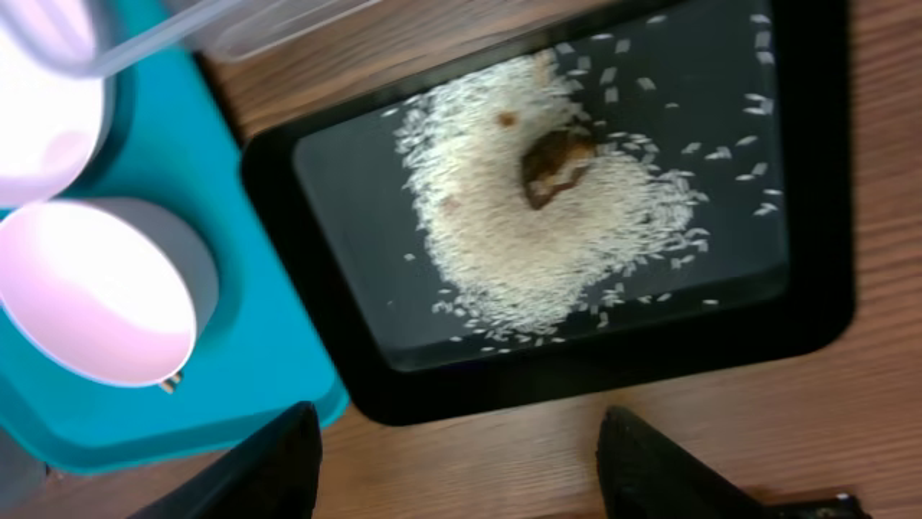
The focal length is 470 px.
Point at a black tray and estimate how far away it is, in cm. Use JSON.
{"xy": [324, 173], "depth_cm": 26.5}
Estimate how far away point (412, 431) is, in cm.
34.3
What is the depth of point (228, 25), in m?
0.23
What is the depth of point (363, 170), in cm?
26.1
